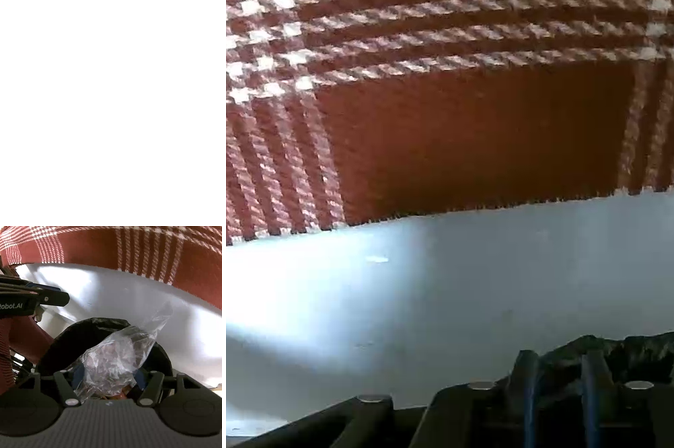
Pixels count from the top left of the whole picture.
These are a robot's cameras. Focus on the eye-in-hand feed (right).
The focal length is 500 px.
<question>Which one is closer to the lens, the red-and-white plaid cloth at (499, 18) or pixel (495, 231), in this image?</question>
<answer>the red-and-white plaid cloth at (499, 18)</answer>
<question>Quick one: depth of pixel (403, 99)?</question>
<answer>18.1 cm</answer>
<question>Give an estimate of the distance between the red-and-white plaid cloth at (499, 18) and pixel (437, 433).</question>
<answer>13.0 cm</answer>
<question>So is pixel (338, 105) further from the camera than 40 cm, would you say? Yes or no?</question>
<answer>no</answer>
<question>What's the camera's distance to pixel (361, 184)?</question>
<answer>21.1 cm</answer>
